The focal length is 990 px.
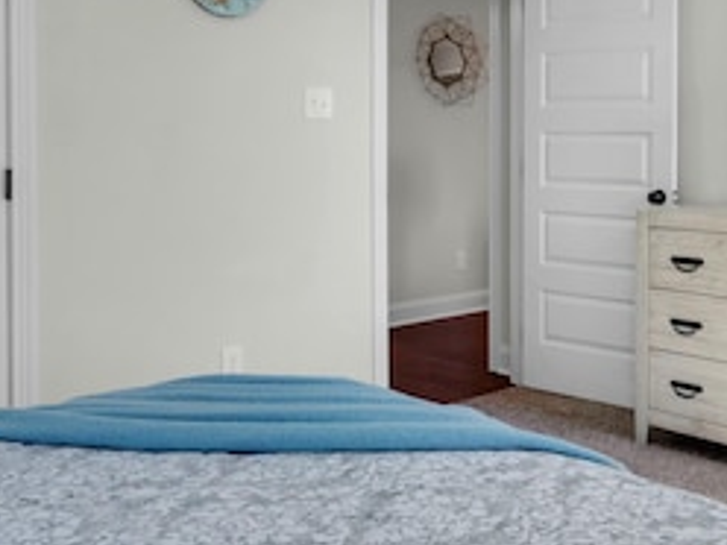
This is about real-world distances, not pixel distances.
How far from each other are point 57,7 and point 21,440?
5.75ft

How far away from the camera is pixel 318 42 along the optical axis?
3862 mm

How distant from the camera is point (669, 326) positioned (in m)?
3.63

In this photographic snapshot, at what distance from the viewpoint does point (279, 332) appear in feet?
12.7

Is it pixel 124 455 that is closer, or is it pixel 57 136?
pixel 124 455

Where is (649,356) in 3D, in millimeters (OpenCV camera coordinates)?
(1100, 324, 3721)

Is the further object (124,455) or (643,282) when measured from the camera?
(643,282)

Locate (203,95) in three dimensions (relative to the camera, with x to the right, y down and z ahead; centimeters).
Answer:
(-54, -63, 361)

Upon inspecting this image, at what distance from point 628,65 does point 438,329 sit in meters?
2.67

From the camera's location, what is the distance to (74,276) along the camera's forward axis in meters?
3.41

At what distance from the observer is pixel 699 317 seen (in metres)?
3.51

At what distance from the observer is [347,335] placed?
406 cm

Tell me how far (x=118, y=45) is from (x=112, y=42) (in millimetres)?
21

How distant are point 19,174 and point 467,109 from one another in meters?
3.79

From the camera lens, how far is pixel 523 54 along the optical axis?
14.9 feet

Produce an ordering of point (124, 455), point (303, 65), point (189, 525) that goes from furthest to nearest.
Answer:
point (303, 65) > point (124, 455) > point (189, 525)

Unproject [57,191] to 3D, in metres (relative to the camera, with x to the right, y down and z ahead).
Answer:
(-0.93, -0.27, 3.35)

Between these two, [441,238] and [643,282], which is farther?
[441,238]

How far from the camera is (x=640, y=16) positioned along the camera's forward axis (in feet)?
13.1

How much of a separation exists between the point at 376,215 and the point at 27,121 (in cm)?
137

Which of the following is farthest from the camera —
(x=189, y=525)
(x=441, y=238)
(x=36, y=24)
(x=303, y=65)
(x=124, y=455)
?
(x=441, y=238)

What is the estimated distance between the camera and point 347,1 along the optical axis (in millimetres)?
3921

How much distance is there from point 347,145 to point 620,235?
1.23 m
